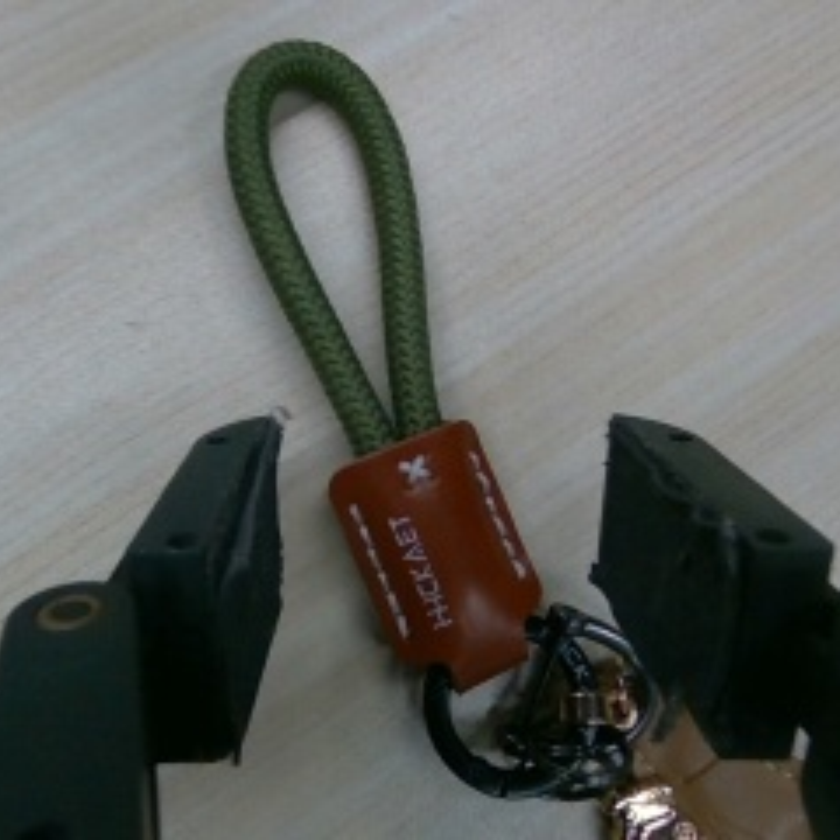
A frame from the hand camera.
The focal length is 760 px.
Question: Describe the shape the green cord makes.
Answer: The green cord forms a long, narrow teardrop-shaped loop.

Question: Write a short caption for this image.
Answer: Keychain lying between two gripper jaws

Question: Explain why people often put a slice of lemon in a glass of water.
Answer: A slice of lemon gives the water a fresh, slightly sour flavor.

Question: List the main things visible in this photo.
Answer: Keychain, gripper jaws, wood-grain surface

Question: would the brown stitched leather tag at (x=428, y=554) be more than 2 inches across
Answer: No

